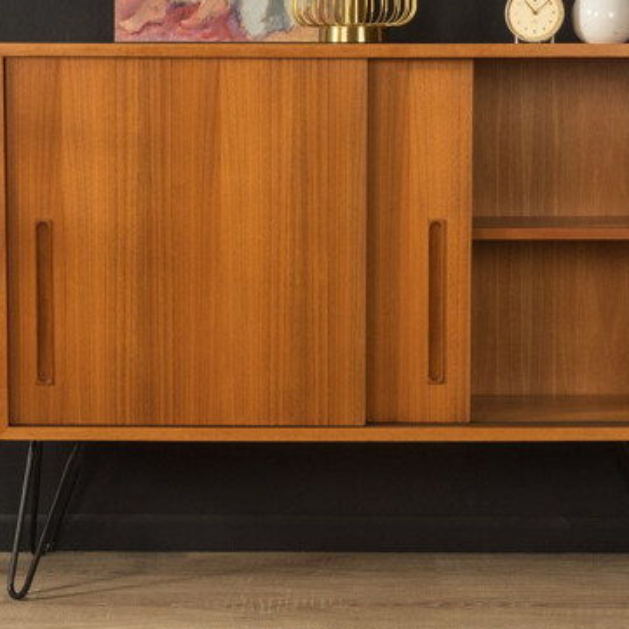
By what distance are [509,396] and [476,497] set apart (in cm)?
30

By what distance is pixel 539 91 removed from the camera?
11.2ft

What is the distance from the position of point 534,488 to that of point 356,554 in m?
0.48

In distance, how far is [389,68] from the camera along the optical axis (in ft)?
10.1

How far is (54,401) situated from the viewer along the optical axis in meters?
3.20

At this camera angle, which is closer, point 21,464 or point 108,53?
point 108,53

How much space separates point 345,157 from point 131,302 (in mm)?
574

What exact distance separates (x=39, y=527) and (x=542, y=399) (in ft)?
4.24

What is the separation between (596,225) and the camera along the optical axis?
328cm

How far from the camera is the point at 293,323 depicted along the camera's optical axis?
3.15 m

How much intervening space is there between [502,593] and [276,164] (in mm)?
1133

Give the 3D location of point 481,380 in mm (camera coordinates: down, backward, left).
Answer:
(162, -3490, -412)

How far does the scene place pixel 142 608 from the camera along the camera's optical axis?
10.7 ft

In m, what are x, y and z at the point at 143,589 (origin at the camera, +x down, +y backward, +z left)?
(0.64, -3.38, 0.40)

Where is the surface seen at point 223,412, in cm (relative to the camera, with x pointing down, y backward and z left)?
(21, -319, 20)

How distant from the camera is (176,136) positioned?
10.2 feet

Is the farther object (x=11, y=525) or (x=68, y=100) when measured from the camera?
(x=11, y=525)

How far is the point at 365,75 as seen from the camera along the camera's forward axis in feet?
10.0

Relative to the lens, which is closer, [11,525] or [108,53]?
[108,53]

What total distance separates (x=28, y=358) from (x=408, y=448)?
1.00 m

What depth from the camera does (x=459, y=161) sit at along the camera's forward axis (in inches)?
123
